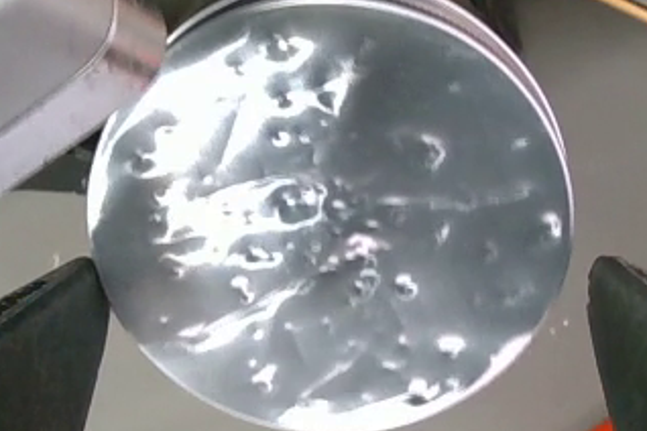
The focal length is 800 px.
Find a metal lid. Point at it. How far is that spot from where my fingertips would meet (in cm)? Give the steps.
Where the fingertips would meet: pixel (348, 279), depth ≈ 14.9 cm
Metal lid: pixel (330, 200), depth ≈ 13.6 cm
Ahead = object depth − fingertip depth = 13.6 − 14.9 = -1.3 cm
Right of the fingertips ≈ -0.3 cm
Down from the fingertips ≈ -1.5 cm
Straight-line distance = √(ahead² + right² + down²) = √((-1.3)² + (-0.3)² + (-1.5)²) = 2.0 cm
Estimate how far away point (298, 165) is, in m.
0.133
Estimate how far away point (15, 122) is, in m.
0.076
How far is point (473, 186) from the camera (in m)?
0.136
